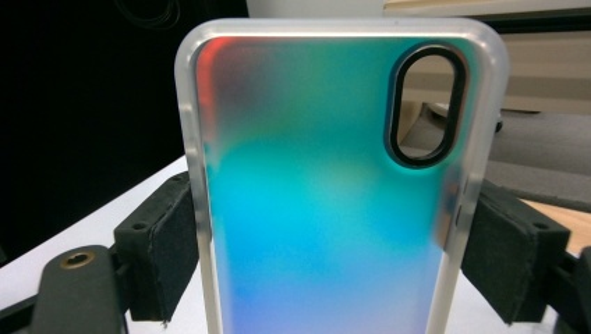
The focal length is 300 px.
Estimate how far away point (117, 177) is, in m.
1.28
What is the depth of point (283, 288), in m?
0.09
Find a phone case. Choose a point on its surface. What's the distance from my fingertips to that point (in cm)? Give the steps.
Where the fingertips would meet: at (318, 189), depth ~ 11.2 cm
Phone case: at (328, 209), depth ~ 8.3 cm
Ahead = object depth - fingertip depth = 8.3 - 11.2 = -2.9 cm
Right of the fingertips ~ 0.0 cm
Down from the fingertips ~ 0.3 cm
Distance = sqrt(ahead**2 + right**2 + down**2) = sqrt((-2.9)**2 + 0.0**2 + 0.3**2) = 2.9 cm
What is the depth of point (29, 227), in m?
1.03
